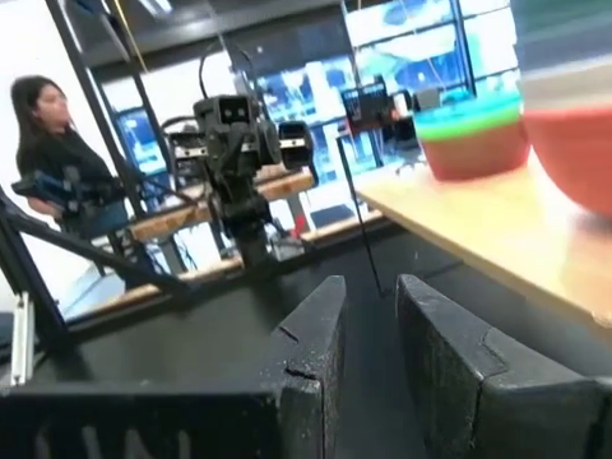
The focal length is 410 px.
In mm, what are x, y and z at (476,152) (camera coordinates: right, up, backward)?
(159, 72, -378)

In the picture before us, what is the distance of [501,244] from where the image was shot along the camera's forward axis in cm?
23.7

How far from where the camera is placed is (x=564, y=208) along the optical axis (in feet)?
0.85

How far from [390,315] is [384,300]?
42 millimetres

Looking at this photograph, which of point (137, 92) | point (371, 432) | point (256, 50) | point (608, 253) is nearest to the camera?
point (608, 253)

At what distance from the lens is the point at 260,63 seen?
8.106ft

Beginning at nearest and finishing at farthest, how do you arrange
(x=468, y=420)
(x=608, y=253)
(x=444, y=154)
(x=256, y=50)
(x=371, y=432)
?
1. (x=468, y=420)
2. (x=608, y=253)
3. (x=371, y=432)
4. (x=444, y=154)
5. (x=256, y=50)

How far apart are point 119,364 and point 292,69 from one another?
2.28 meters

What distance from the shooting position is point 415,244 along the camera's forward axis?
2.218 ft

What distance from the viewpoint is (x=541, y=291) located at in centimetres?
18.1

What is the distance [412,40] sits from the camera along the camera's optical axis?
108.15 inches

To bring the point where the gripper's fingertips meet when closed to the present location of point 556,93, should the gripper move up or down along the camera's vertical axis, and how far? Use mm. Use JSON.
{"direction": "up", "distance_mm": 80}

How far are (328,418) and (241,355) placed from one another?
1.500 ft

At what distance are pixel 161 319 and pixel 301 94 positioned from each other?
2143mm

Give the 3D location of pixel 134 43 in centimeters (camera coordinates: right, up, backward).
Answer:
(-81.6, 88.9, -205.4)

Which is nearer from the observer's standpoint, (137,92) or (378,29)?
(137,92)

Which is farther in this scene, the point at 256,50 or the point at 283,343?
the point at 256,50

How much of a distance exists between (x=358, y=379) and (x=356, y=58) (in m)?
2.60

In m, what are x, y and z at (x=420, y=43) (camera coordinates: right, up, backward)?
(0.776, 1.260, -2.765)

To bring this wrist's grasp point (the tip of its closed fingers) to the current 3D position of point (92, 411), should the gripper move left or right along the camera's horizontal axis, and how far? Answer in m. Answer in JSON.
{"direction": "left", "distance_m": 0.037}

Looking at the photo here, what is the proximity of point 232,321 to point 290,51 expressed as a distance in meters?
2.26

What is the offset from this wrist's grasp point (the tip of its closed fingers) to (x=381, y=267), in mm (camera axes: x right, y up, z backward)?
(96, -38, -518)

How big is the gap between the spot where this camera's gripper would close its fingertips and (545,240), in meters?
0.16

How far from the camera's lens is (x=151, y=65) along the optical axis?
6.819ft

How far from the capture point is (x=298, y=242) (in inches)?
30.19

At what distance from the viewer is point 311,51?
100.79 inches
